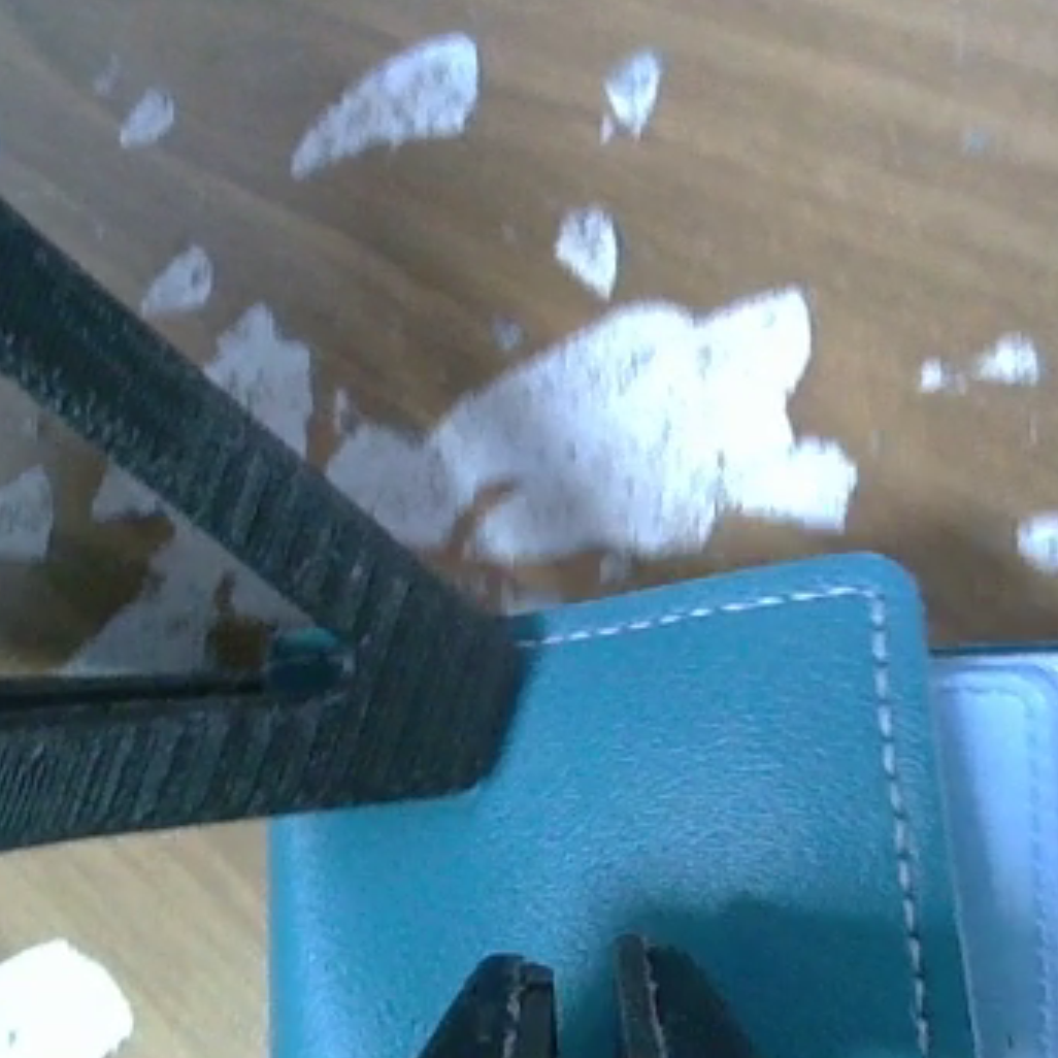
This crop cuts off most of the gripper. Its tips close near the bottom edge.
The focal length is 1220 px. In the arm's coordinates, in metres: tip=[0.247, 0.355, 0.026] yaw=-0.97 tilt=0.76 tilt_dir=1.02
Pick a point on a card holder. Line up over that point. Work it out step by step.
Card holder: pixel (722, 781)
Where the gripper would land: (586, 1024)
Error right in the image ≈ 0.012 m
Error up in the image ≈ 0.019 m
Image right, in the arm's axes = (cos(yaw), sin(yaw)) = (cos(-0.97), sin(-0.97)) = (0.565, -0.825)
Image up, in the arm's axes = (-sin(yaw), cos(yaw)) = (0.825, 0.565)
Move = error right × image right + error up × image up = 0.012 × (0.565, -0.825) + 0.019 × (0.825, 0.565) = (0.022, 0.001) m
New position = tip + move = (0.247, 0.355) + (0.022, 0.001) = (0.269, 0.356) m
Length of the move = √(0.022² + 0.001²) = 0.022 m
Already lined up (within 0.02 m)? 0.022 ≥ 0.02, so no
